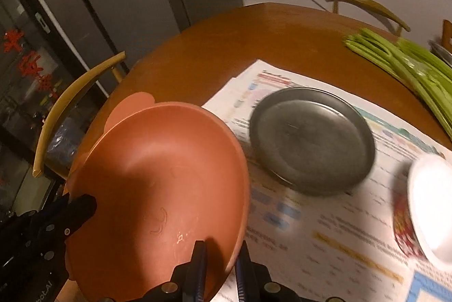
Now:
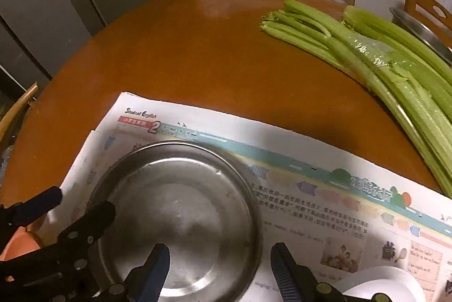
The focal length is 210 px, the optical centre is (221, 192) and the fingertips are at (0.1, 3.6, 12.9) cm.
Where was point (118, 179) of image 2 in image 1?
[273, 104]
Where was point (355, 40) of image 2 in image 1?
[406, 59]
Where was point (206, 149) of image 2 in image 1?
[338, 98]
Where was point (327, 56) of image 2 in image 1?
[388, 68]
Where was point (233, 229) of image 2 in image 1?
[354, 144]
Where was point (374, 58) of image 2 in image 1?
[418, 71]
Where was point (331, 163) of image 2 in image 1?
[398, 125]
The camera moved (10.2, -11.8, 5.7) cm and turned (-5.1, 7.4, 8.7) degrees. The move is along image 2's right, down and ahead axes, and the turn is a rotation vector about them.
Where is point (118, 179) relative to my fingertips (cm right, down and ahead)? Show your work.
In image 1: (273, 104)
Lens distortion: too large to triangulate
Estimated depth ≈ 16.3 cm
Right of the camera ≈ -8.8 cm
Down from the camera ≈ -1.2 cm
Offset = (right, down, depth) - fingertips = (-8.8, -1.2, 16.3) - (0.1, 3.6, 12.9) = (-8.9, -4.8, 3.4) cm
If I closed now, would that point be between the fingertips? no
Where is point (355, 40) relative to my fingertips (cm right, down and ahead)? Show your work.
In image 1: (406, 59)
Lens distortion: too large to triangulate
Estimated depth ≈ 14.4 cm
Right of the camera ≈ 14.1 cm
Down from the camera ≈ -16.1 cm
Offset = (right, down, depth) - fingertips = (14.1, -16.1, 14.4) - (0.1, 3.6, 12.9) = (14.0, -19.7, 1.5) cm
If I closed now, would that point be between the fingertips? no
